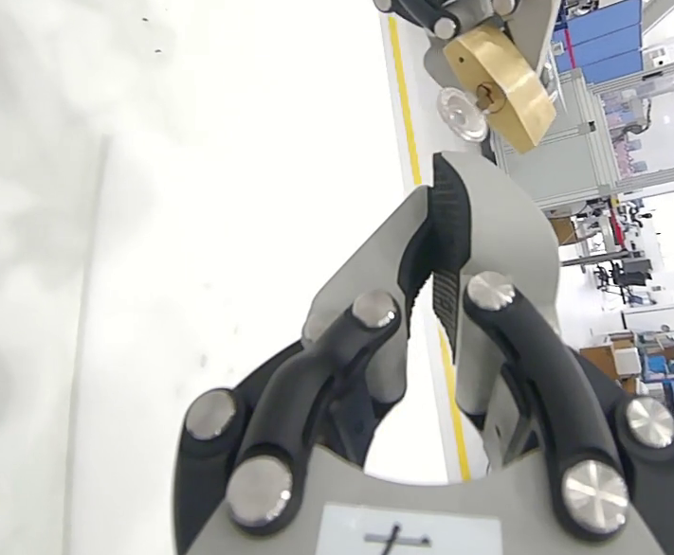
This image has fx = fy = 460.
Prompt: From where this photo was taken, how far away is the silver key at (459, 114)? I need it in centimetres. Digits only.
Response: 14.7

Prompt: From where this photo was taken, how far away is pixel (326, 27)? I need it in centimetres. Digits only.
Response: 49.1

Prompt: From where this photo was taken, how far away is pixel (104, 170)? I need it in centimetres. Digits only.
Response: 29.1

